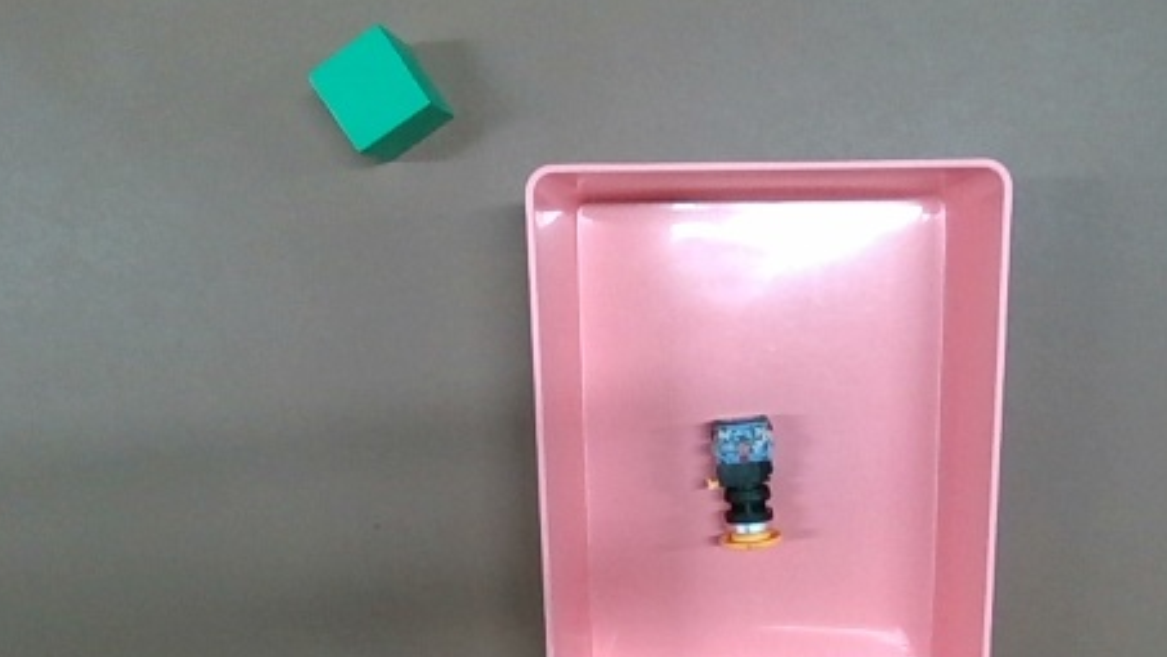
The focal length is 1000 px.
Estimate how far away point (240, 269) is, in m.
0.60
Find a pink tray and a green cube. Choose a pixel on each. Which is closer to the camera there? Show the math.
Pink tray: pixel (823, 297), depth ≈ 59.7 cm
Green cube: pixel (377, 91), depth ≈ 53.3 cm
Comparison: 53.3 < 59.7
Closer to the camera: green cube
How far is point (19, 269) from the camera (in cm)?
60.3
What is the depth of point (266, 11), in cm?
56.9
